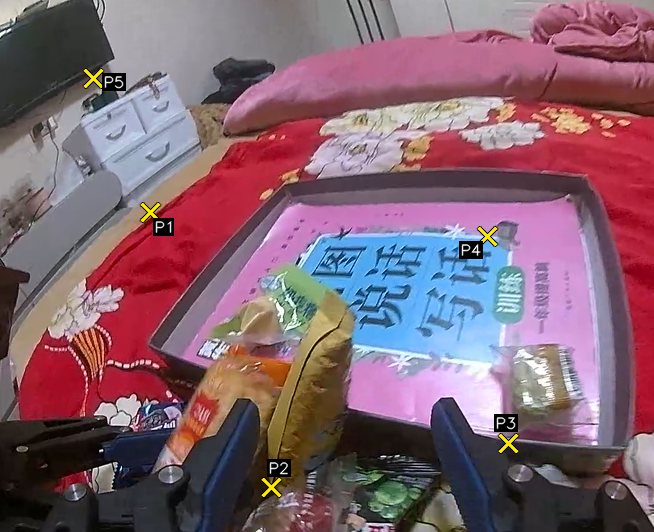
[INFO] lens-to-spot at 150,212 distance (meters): 0.664
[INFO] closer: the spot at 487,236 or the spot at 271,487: spot at 271,487
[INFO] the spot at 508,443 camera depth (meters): 0.111
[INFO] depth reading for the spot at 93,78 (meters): 1.374
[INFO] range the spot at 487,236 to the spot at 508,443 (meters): 0.177
